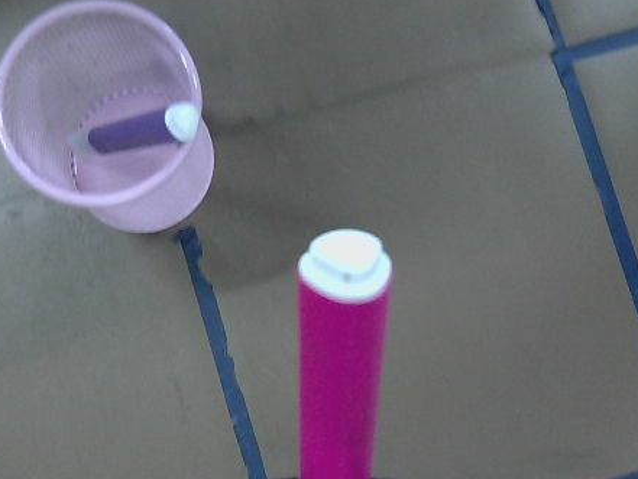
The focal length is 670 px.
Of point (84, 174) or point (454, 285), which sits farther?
point (454, 285)

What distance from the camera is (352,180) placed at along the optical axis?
15.41 inches

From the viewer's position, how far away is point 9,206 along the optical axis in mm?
376

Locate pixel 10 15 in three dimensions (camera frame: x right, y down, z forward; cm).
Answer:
(-18.3, -13.4, 39.8)

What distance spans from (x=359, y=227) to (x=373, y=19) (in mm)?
128

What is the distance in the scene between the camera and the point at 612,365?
38.1cm

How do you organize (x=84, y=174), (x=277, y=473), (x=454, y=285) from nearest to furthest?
1. (x=84, y=174)
2. (x=277, y=473)
3. (x=454, y=285)

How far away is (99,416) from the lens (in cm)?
35.8

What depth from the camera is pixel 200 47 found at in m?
0.401

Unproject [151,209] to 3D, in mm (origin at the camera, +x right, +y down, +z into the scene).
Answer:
(-76, -14, 302)

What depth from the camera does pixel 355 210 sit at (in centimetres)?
38.8

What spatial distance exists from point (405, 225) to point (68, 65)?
198 mm

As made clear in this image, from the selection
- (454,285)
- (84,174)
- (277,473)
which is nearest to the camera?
(84,174)

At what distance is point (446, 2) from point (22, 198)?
0.276 m

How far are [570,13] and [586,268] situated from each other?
15.5cm

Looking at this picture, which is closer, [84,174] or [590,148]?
[84,174]

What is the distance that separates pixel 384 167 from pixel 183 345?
6.06 inches

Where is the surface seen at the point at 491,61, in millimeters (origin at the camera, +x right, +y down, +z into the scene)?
(102, -106, 410)

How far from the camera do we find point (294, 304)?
37.6 cm

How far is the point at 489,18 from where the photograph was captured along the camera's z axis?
1.362 ft

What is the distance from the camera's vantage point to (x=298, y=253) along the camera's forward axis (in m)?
0.381

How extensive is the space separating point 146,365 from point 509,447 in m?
0.206

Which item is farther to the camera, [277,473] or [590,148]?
[590,148]
